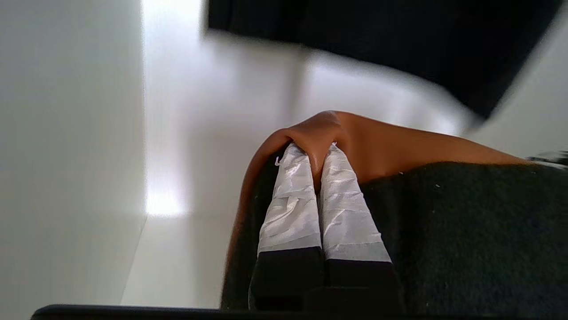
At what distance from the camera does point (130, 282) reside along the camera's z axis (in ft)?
1.719

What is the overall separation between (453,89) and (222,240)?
1.789ft

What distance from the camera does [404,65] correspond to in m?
0.294

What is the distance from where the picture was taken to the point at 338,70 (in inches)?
23.73

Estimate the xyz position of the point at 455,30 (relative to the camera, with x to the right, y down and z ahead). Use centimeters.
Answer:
(15.7, -12.3, 26.3)

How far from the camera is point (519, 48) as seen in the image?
0.223 meters

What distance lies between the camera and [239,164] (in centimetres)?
66.3

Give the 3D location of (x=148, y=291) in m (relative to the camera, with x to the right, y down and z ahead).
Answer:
(-0.246, 0.232, 0.515)

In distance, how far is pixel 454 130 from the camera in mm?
723

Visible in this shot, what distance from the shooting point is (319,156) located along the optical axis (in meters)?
0.120

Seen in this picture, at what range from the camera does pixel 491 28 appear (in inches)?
9.35

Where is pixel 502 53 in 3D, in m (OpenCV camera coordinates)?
(0.178, -0.089, 0.232)

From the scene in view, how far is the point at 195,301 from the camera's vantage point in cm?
51.5
